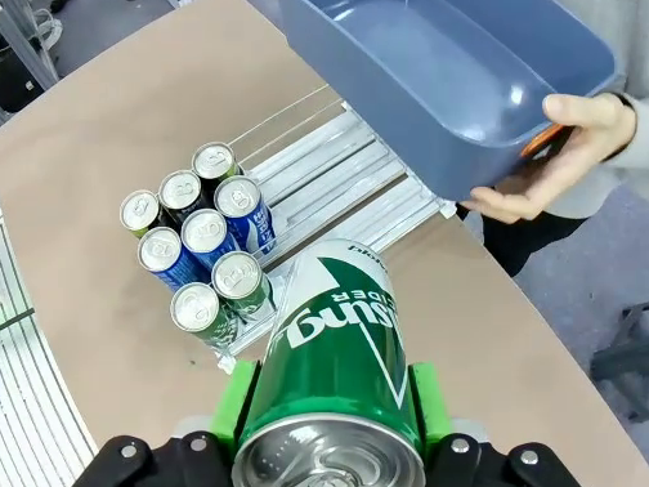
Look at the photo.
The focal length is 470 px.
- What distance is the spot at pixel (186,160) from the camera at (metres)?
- 0.689 m
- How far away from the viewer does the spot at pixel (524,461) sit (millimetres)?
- 92 mm
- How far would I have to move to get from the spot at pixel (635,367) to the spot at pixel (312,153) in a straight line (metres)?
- 1.233 m
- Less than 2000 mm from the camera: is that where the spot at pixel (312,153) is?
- yes
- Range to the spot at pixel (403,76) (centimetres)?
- 43.9 cm
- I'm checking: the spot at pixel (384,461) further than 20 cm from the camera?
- no
